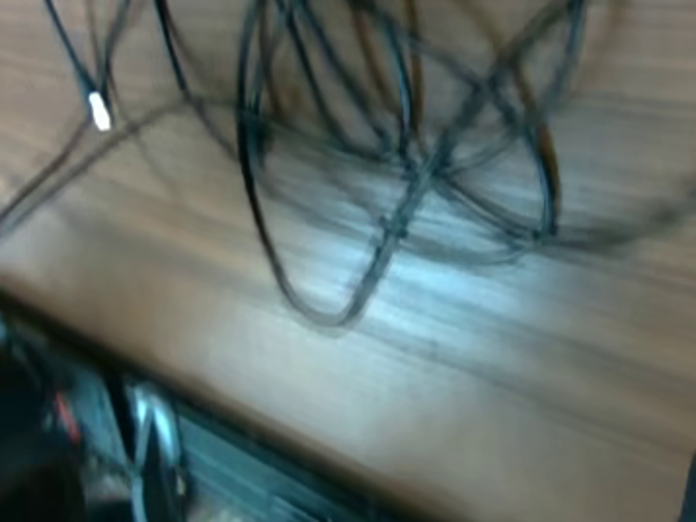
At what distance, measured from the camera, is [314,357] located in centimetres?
28.8

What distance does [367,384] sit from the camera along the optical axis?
0.27m

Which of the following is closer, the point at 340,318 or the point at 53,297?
the point at 340,318

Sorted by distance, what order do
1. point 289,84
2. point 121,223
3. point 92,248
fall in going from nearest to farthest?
point 289,84 → point 121,223 → point 92,248

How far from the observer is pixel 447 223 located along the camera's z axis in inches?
8.28

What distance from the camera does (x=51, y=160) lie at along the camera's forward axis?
0.37 metres

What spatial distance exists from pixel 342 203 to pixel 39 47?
0.658ft

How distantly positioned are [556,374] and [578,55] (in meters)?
0.10

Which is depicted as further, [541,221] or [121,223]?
[121,223]

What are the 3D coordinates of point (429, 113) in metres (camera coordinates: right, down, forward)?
(0.026, -0.046, 0.197)

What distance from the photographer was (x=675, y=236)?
0.534 feet

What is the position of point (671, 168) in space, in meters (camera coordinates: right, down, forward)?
(0.084, -0.024, 0.156)

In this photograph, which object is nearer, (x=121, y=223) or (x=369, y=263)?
(x=369, y=263)

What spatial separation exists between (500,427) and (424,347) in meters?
0.04

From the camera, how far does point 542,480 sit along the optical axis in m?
0.23

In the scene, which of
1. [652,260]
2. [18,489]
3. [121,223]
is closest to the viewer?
[18,489]

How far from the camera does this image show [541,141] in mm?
177

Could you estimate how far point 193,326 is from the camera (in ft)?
1.14

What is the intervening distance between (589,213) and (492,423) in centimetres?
9.6

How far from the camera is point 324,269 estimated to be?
259 millimetres

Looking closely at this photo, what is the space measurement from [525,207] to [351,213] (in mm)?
71

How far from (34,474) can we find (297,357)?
0.698ft

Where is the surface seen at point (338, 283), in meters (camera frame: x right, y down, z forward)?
(-0.003, 0.009, 0.258)
